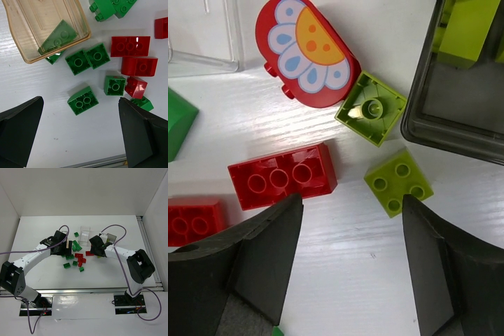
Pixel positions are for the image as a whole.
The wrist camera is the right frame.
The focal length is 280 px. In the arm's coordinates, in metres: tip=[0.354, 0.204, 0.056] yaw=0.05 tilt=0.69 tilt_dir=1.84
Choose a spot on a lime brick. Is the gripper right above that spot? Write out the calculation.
Lime brick: pixel (397, 180)
Going straight down, the gripper lands at: (364, 181)
Gap right in the picture ≈ 0.023 m
Gap up in the picture ≈ 0.005 m
Picture right, in the arm's axes = (cos(yaw), sin(yaw)) = (cos(0.05), sin(0.05)) = (0.999, 0.050)
Picture up, in the arm's axes = (-sin(yaw), cos(yaw)) = (-0.050, 0.999)
Move = gap right · picture right + gap up · picture up = 0.023 · (0.999, 0.050) + 0.005 · (-0.050, 0.999) = (0.023, 0.006) m
Goal = tip + move = (0.354, 0.204) + (0.023, 0.006) = (0.377, 0.210) m
Distance to move = √(0.023² + 0.006²) = 0.024 m
Lined up (within 0.02 m)? 0.024 ≥ 0.02, so no
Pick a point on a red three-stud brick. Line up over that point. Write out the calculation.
Red three-stud brick: pixel (282, 174)
Going straight down, the gripper lands at: (364, 181)
Gap right in the picture ≈ -0.050 m
Gap up in the picture ≈ 0.007 m
Picture right, in the arm's axes = (cos(yaw), sin(yaw)) = (cos(0.05), sin(0.05)) = (0.999, 0.050)
Picture up, in the arm's axes = (-sin(yaw), cos(yaw)) = (-0.050, 0.999)
Move = gap right · picture right + gap up · picture up = -0.050 · (0.999, 0.050) + 0.007 · (-0.050, 0.999) = (-0.050, 0.004) m
Goal = tip + move = (0.354, 0.204) + (-0.050, 0.004) = (0.304, 0.208) m
Distance to move = √((-0.050)² + 0.004²) = 0.050 m
Lined up before the move (within 0.02 m)? 0.050 ≥ 0.02, so no
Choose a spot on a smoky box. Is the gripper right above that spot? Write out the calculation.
Smoky box: pixel (475, 105)
Going straight down, the gripper lands at: (364, 181)
Gap right in the picture ≈ 0.069 m
Gap up in the picture ≈ 0.051 m
Picture right, in the arm's axes = (cos(yaw), sin(yaw)) = (cos(0.05), sin(0.05)) = (0.999, 0.050)
Picture up, in the arm's axes = (-sin(yaw), cos(yaw)) = (-0.050, 0.999)
Move = gap right · picture right + gap up · picture up = 0.069 · (0.999, 0.050) + 0.051 · (-0.050, 0.999) = (0.066, 0.054) m
Goal = tip + move = (0.354, 0.204) + (0.066, 0.054) = (0.420, 0.258) m
Distance to move = √(0.066² + 0.054²) = 0.085 m
Lined up (within 0.02 m)? 0.085 ≥ 0.02, so no
